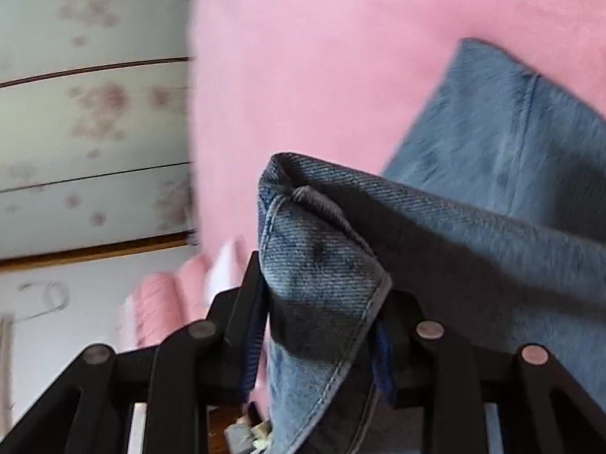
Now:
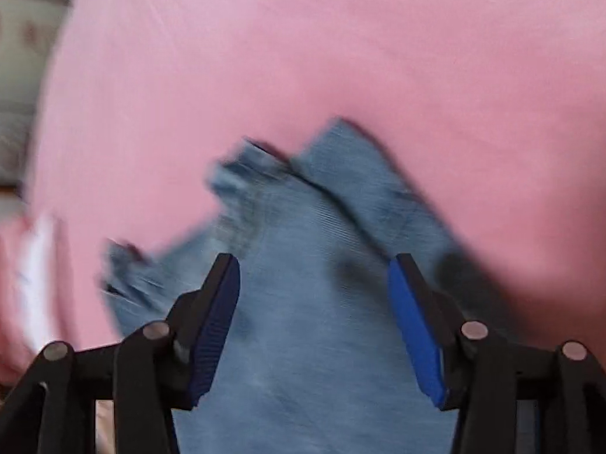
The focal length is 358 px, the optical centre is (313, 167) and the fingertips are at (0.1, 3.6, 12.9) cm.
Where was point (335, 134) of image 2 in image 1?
[464, 49]
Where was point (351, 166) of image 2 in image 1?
[481, 71]
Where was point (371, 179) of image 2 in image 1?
[500, 73]
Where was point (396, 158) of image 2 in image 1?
[512, 51]
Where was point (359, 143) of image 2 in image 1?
[483, 49]
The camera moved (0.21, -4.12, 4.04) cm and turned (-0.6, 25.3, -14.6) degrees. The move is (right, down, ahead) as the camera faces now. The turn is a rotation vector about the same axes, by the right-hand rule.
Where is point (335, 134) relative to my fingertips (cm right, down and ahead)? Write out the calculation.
Match in image 1: (464, 49)
Lens distortion: too large to triangulate
Depth by eye ≈ 18.2 cm
Right of the camera = (x − centre x) × depth ÷ focal length = (335 − 313) × 18.2 ÷ 358 = 1.1 cm
Down from the camera = (y − centre y) × depth ÷ focal length = (134 − 167) × 18.2 ÷ 358 = -1.7 cm
Offset = (right, down, depth) − fingertips = (1.1, -1.7, 18.2) − (0.1, 3.6, 12.9) = (1.0, -5.3, 5.3) cm
Between the fingers? no
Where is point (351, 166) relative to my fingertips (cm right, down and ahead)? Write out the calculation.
Match in image 1: (481, 71)
Lens distortion: large, but it has little effect on this depth
With the camera's turn undone = (481, 71) rotated by (0.6, -25.3, 14.6) degrees = (330, 99)
Disparity in y = 99 − 166 = -67 px
Pixels from centre = 99 − 167 = -68 px
Depth = (focal length × move down − pixels from centre × move ahead) ÷ disparity = (358 × (-4.12) − (-68) × 4.04) ÷ (-67) = (-1474.96 − (-274.72)) ÷ (-67) = -1200.24 ÷ (-67) = 17.9 cm
Right of the camera = (x − centre x) × depth ÷ focal length = (351 − 313) × 17.9 ÷ 358 = 1.9 cm
Down from the camera = (y − centre y) × depth ÷ focal length = (166 − 167) × 17.9 ÷ 358 = 0.0 cm
Offset = (right, down, depth) − fingertips = (1.9, 0.0, 17.9) − (0.1, 3.6, 12.9) = (1.8, -3.6, 5.0) cm
Between the fingers? no
